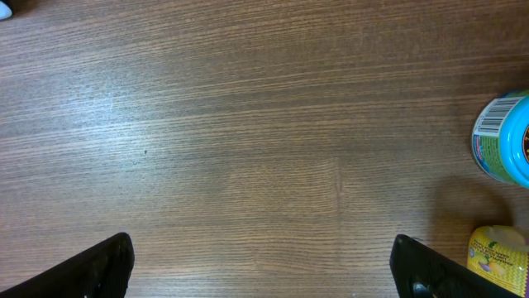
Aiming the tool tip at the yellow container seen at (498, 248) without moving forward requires six inches right and three inches down.
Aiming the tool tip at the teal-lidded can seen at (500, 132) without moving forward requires six inches right and zero inches up.
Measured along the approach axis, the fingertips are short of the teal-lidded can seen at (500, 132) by four inches.
